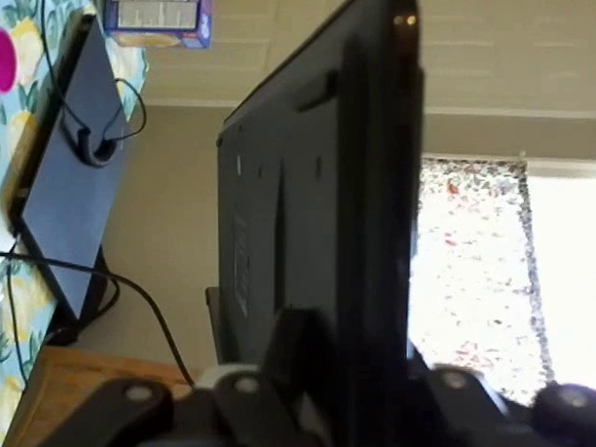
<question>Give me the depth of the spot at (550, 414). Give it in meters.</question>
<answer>About 0.12 m.</answer>
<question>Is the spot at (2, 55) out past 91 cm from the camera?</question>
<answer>No.</answer>
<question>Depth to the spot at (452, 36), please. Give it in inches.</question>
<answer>About 108 in.</answer>
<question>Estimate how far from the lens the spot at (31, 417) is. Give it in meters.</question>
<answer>About 0.78 m.</answer>
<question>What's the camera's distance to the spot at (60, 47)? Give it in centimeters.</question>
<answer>About 83 cm.</answer>
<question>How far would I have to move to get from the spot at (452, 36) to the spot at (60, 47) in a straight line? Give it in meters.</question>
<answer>About 2.13 m.</answer>
